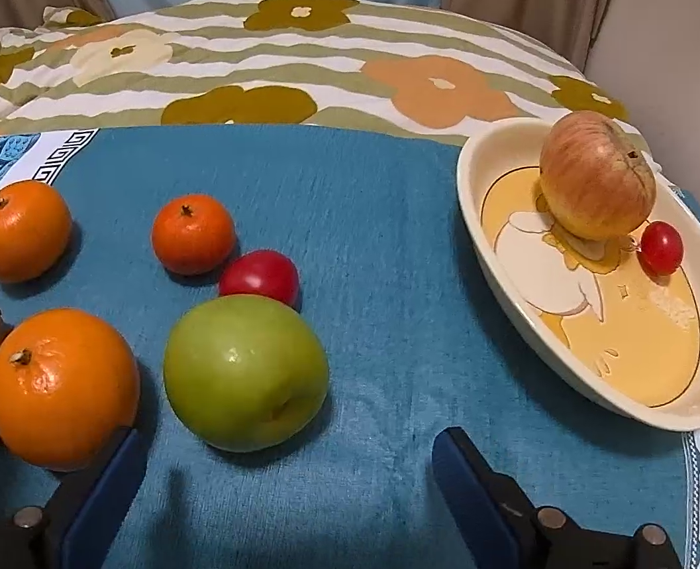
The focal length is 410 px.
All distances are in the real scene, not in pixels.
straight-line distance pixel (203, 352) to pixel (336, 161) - 164 mm
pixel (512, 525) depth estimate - 69 mm
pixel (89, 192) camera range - 211 mm
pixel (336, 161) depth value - 238 mm
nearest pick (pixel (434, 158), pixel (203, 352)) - Pixel (203, 352)
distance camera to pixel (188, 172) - 224 mm
